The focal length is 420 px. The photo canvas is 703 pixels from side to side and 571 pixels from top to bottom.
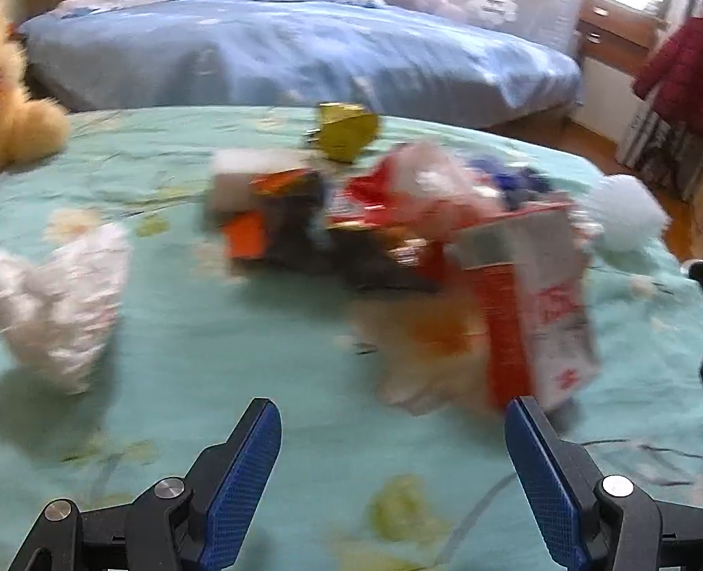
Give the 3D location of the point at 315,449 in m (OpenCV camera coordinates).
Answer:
(-0.016, 0.067, 0.169)

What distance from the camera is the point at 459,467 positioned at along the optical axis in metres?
0.168

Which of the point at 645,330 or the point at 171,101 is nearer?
the point at 645,330

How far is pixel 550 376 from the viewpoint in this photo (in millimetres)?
180

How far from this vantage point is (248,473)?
3.52 inches

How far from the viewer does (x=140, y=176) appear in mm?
327

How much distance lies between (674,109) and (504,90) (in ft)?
5.084

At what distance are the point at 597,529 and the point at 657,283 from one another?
312 mm

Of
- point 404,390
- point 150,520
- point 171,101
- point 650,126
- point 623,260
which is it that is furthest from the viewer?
point 650,126

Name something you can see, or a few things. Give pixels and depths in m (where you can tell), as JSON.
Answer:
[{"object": "crumpled white wrapper", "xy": [60, 300]}, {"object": "white ball", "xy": [625, 218], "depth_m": 0.303}, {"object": "teal sheet", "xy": [265, 368], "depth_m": 0.198}, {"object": "red-and-white carton", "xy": [530, 300]}, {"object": "gold wrapper", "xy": [346, 133]}]

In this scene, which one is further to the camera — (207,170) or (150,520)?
(207,170)

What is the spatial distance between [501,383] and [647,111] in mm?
2640

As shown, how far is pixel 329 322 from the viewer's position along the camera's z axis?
0.224 m

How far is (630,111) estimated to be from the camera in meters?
2.160

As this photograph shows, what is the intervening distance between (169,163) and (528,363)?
12.84 inches

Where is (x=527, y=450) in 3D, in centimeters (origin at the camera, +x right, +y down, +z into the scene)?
(4.2, 4.0, 9.2)

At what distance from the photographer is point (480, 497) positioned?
15.8 centimetres

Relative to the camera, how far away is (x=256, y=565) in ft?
0.424
